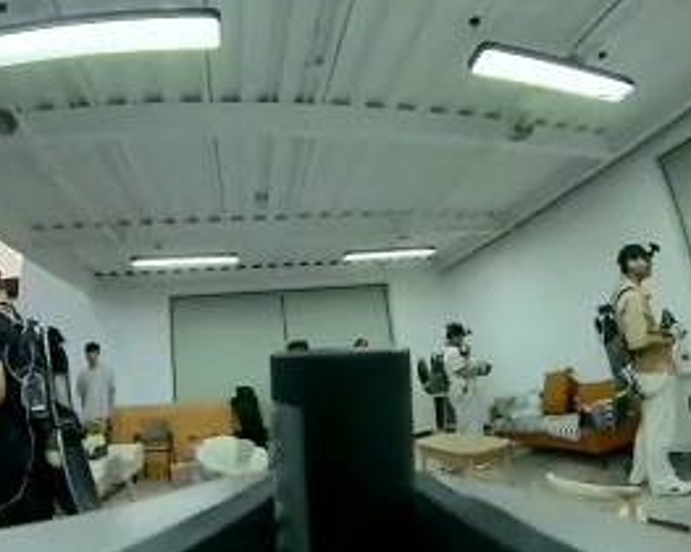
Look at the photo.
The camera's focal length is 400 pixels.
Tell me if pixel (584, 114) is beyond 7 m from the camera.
No.
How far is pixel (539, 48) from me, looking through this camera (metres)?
2.164
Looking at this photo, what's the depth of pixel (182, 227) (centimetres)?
410.9
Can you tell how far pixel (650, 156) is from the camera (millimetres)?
3029
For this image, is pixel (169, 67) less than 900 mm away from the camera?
No.
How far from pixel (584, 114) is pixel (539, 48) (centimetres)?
105.7
